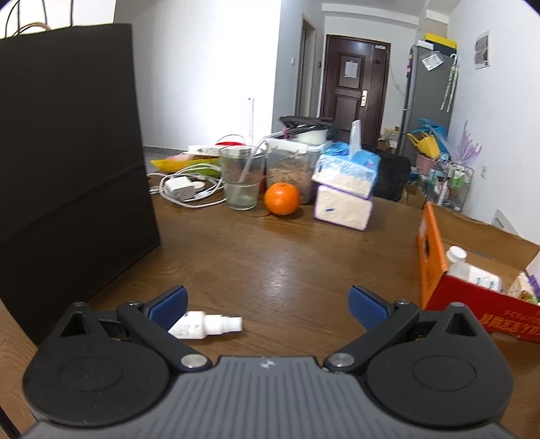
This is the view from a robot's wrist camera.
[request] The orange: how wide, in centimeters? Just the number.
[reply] 6.4
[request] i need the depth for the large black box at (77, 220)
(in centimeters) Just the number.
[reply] 22.1
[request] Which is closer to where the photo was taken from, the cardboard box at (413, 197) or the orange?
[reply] orange
